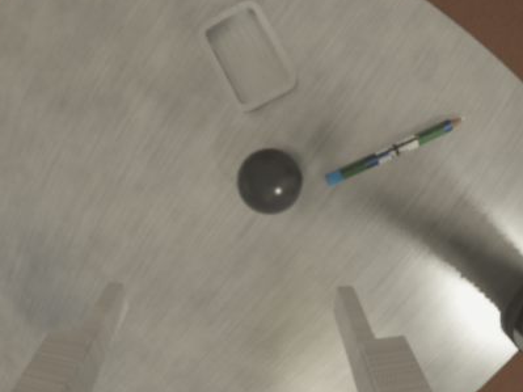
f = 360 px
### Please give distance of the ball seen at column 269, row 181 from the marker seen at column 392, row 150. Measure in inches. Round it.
4 inches

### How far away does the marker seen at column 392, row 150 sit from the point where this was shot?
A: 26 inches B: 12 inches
B

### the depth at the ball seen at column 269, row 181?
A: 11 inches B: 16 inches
A

